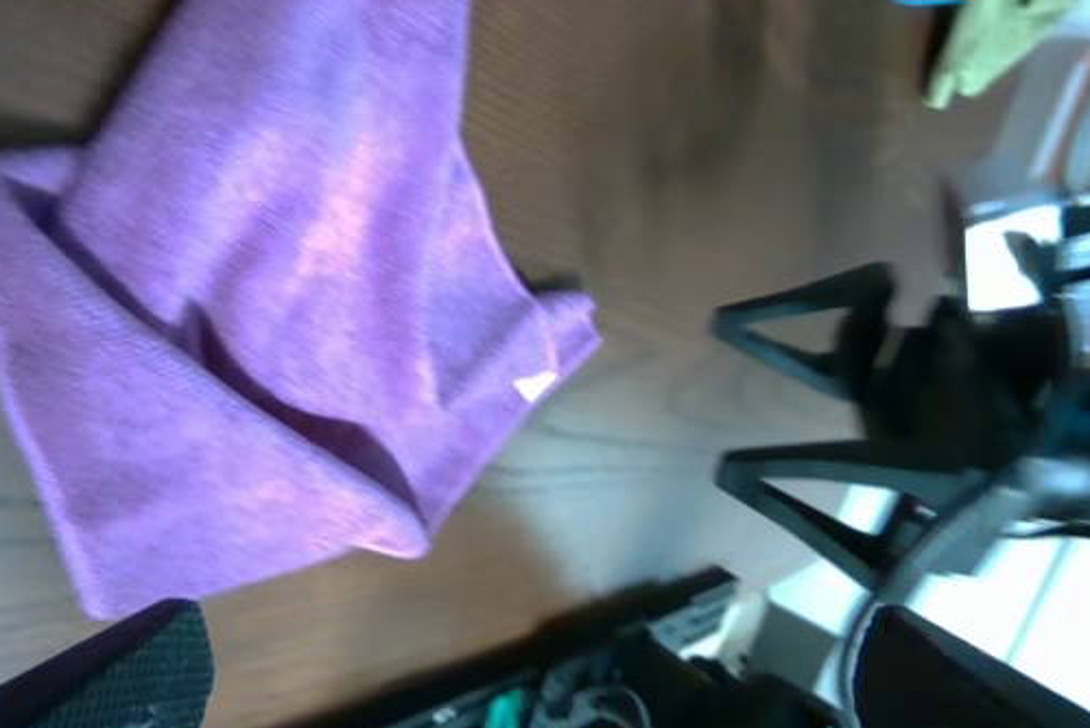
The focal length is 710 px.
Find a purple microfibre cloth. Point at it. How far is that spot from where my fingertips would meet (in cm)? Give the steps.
Where the fingertips would meet: at (518, 637), depth ≈ 9.5 cm
Purple microfibre cloth: at (280, 348), depth ≈ 23.1 cm
Forward = object depth - fingertip depth = 23.1 - 9.5 = 13.6 cm
Right of the fingertips ≈ -7.9 cm
Down from the fingertips ≈ -4.6 cm
Total distance = √(forward² + right² + down²) = √(13.6² + (-7.9)² + (-4.6)²) = 16.4 cm
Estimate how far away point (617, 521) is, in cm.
50.3
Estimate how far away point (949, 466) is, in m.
0.214
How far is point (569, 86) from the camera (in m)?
0.316
